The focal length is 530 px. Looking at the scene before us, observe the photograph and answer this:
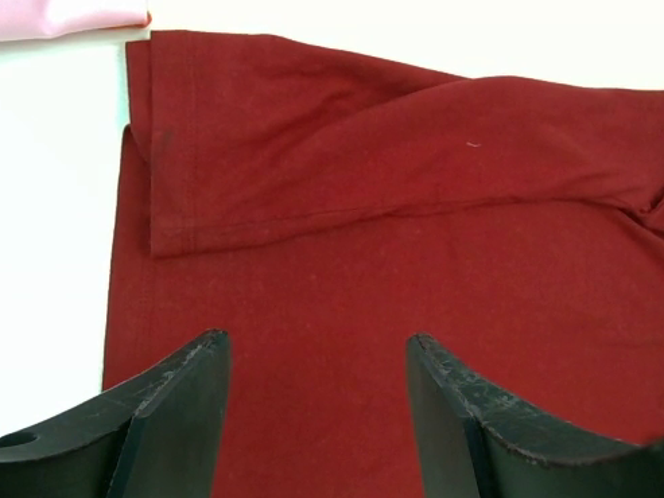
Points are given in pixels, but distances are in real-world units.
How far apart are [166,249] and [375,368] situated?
153mm

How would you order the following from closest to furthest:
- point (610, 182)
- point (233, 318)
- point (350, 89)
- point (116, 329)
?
point (116, 329) < point (233, 318) < point (350, 89) < point (610, 182)

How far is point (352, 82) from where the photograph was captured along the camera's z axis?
0.362 metres

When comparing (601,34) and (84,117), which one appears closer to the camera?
(84,117)

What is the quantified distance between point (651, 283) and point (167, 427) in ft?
1.526

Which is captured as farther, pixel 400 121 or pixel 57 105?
pixel 400 121

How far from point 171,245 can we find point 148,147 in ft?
0.187

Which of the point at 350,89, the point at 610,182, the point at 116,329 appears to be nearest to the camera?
the point at 116,329

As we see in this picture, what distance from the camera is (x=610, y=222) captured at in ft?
1.429

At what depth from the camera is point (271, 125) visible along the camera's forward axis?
0.332 metres

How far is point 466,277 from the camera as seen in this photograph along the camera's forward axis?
38.1cm

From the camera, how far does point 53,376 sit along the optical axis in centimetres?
27.9

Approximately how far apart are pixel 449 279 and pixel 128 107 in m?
0.237

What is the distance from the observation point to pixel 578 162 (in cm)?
41.5

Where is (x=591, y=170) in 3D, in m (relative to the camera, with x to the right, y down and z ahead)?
(0.207, -0.063, 0.419)

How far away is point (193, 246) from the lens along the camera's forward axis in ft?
0.999

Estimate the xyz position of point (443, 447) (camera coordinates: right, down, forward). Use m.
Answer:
(0.020, 0.036, 0.094)

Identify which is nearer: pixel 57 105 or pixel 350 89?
pixel 57 105

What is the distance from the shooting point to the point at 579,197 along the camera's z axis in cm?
41.9

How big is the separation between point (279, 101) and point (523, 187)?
19.2 cm

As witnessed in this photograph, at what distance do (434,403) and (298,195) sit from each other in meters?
0.239

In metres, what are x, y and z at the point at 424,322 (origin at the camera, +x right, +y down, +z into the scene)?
(0.065, 0.051, 0.364)

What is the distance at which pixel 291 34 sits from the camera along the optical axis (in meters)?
0.358
